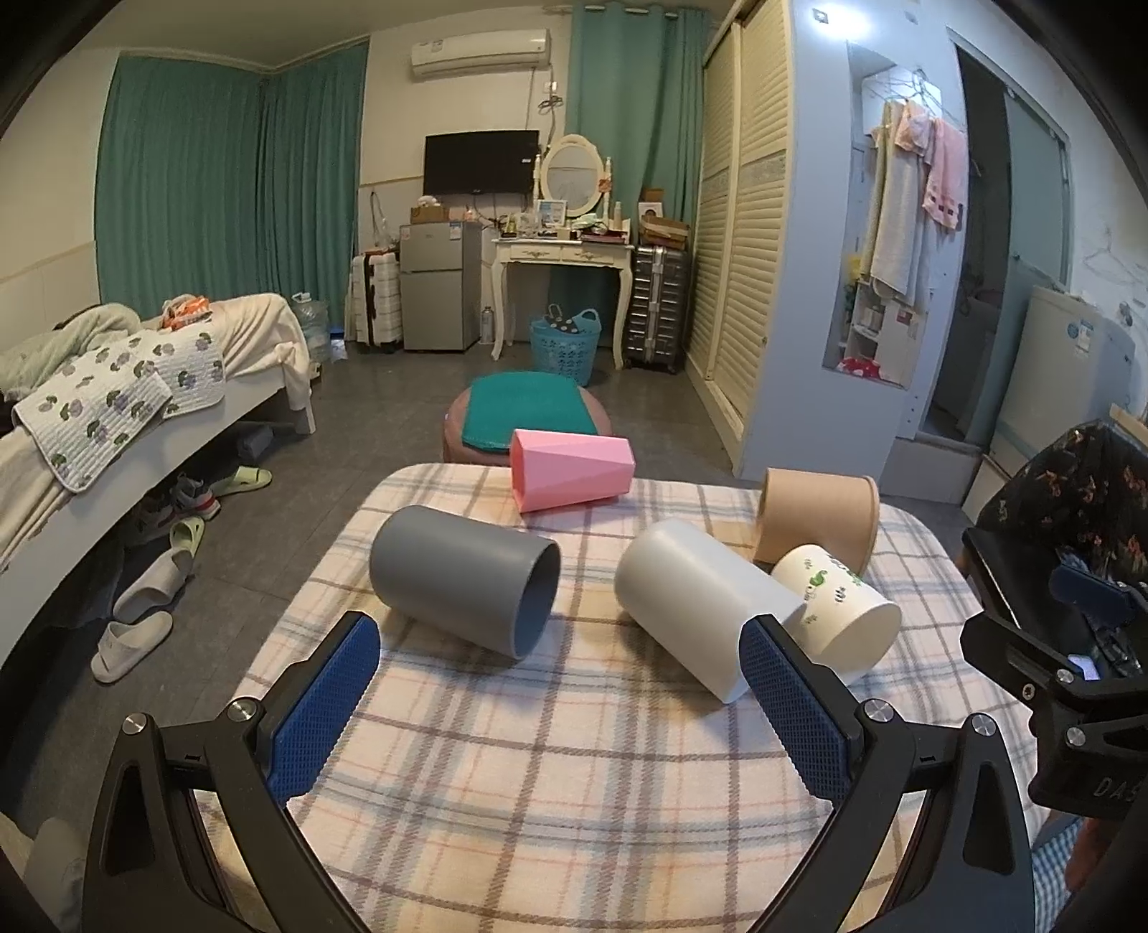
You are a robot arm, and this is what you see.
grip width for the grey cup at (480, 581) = 6.4 centimeters
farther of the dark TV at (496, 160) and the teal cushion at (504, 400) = the dark TV
